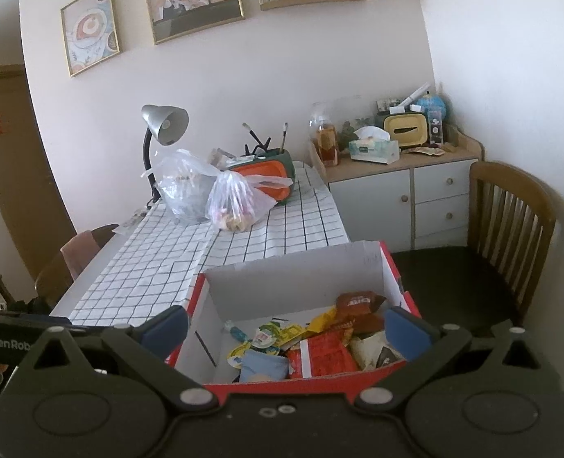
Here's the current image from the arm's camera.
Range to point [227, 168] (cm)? About 85.7cm from the camera.
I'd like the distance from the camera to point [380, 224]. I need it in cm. Roughly 101.8cm from the viewpoint.
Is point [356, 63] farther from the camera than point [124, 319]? Yep
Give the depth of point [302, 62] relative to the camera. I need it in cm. Somewhere near 107.6cm.
